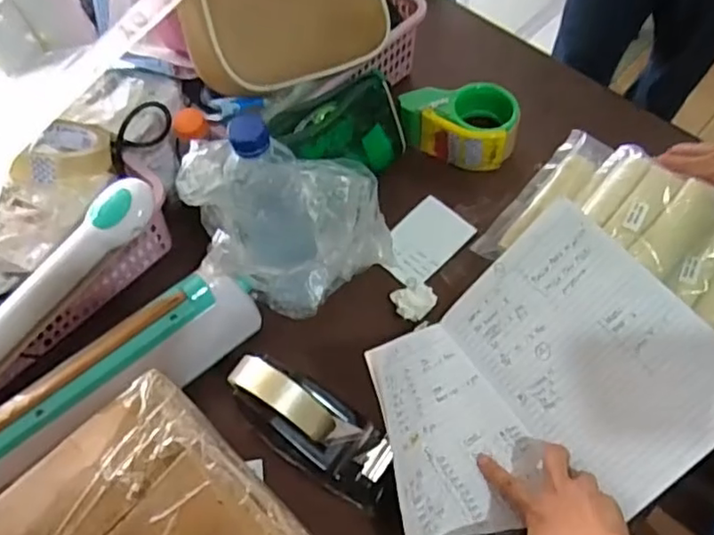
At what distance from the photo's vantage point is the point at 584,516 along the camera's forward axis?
43.8 centimetres

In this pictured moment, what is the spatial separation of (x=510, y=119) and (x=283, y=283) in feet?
1.067

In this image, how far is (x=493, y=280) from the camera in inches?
23.28

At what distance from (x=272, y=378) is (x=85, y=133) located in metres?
0.322

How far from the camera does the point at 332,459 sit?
516 millimetres

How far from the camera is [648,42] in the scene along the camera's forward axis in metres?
1.185

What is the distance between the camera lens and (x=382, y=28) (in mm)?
685

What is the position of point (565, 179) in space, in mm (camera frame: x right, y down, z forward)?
(224, -95, 652)

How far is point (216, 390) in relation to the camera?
608mm

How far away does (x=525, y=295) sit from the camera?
0.579 m

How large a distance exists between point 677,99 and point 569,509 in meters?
1.149

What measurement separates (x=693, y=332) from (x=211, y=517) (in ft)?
1.352

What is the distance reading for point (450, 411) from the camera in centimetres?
56.6

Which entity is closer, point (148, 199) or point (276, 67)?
point (148, 199)

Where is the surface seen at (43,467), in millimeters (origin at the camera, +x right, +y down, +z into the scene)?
(-251, 161, 516)

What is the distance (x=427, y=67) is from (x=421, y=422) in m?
0.491

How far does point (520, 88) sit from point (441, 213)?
24.7 cm

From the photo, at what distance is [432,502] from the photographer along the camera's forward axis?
51.0 cm

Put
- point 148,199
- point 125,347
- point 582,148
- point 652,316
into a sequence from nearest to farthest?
point 148,199, point 652,316, point 125,347, point 582,148

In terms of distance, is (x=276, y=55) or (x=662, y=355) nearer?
(x=662, y=355)

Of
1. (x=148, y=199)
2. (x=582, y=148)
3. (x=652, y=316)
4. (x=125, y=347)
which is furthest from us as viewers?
(x=582, y=148)

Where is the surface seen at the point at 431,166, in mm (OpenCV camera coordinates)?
(94, -127, 774)

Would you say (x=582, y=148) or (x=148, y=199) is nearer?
(x=148, y=199)
